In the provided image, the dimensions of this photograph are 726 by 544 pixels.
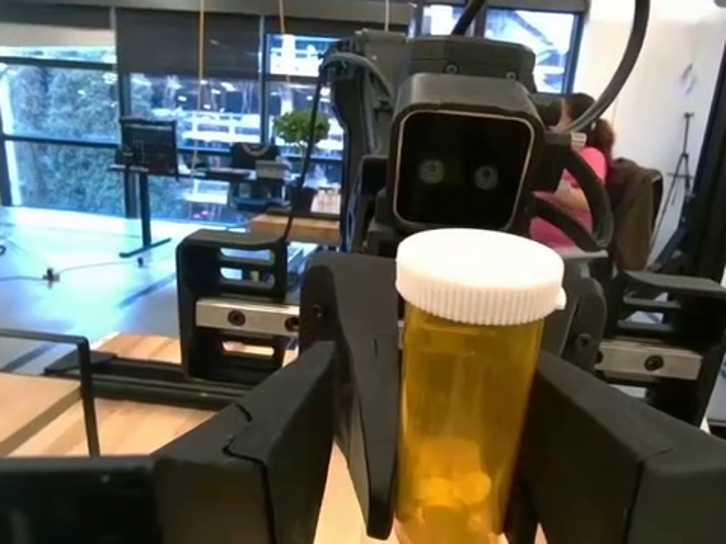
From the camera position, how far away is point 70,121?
13.556ft

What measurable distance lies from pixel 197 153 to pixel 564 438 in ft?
14.203

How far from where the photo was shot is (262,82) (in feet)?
13.068

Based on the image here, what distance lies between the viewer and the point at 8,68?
4078mm

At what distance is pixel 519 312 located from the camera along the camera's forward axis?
0.239 feet

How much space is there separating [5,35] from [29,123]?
704 mm

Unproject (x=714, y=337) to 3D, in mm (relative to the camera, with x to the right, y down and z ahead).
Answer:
(117, 22, 160)

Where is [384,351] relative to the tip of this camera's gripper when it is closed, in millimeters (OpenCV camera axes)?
(-6, 0, 14)

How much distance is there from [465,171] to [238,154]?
12.917 feet

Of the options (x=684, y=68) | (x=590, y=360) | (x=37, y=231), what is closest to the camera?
(x=590, y=360)

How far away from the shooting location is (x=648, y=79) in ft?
11.976

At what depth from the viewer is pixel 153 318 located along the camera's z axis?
9.377ft

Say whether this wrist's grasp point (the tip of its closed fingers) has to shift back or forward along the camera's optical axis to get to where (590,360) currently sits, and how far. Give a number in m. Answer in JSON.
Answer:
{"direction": "forward", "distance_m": 0.034}

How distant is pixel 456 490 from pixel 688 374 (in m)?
0.119

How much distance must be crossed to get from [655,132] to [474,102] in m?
4.282

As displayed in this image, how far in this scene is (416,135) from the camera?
16.3 centimetres

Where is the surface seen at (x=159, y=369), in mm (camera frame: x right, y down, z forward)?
(-265, 127, 639)

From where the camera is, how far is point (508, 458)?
85 mm

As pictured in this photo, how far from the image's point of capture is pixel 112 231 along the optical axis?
4.254 metres

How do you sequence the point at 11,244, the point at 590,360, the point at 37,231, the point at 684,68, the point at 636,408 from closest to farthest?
1. the point at 636,408
2. the point at 590,360
3. the point at 684,68
4. the point at 11,244
5. the point at 37,231

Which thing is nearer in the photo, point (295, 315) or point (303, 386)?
point (303, 386)

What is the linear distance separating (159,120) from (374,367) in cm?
433.9

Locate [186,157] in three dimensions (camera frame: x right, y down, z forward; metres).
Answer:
(-1.453, -0.942, 4.067)

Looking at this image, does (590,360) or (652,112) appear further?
(652,112)

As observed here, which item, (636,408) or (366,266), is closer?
(636,408)

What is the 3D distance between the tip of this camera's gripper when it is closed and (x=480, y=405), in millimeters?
31

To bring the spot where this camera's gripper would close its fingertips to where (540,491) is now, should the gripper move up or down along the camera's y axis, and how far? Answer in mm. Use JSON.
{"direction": "down", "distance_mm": 18}
